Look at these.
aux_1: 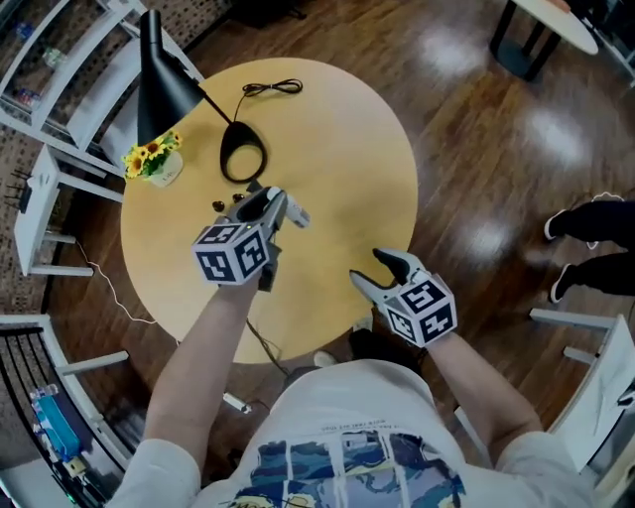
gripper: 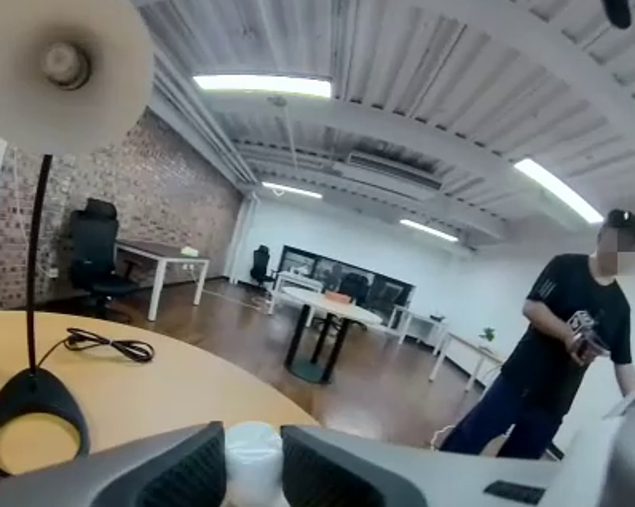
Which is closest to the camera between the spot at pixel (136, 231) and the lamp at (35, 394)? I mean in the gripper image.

the lamp at (35, 394)

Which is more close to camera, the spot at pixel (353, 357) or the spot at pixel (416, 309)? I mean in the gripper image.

the spot at pixel (353, 357)

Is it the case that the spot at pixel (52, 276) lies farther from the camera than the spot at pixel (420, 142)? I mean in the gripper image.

no

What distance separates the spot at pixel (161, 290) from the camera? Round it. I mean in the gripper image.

10 ft

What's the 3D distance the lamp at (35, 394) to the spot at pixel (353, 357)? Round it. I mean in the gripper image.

12 ft

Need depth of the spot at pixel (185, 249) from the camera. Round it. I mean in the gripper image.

9 ft

